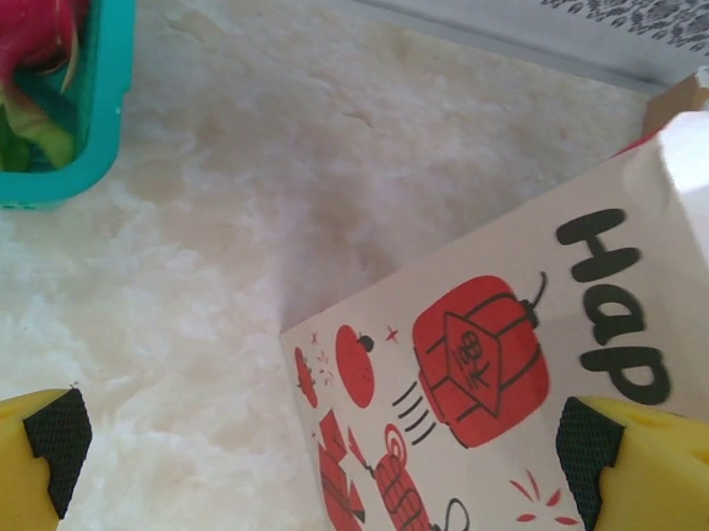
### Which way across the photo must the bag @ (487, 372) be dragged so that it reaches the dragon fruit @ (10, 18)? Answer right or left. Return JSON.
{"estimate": "left"}

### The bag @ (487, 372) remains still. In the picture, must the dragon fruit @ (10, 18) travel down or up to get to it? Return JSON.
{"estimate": "down"}

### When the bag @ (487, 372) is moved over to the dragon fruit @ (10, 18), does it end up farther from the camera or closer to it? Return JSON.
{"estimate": "farther"}

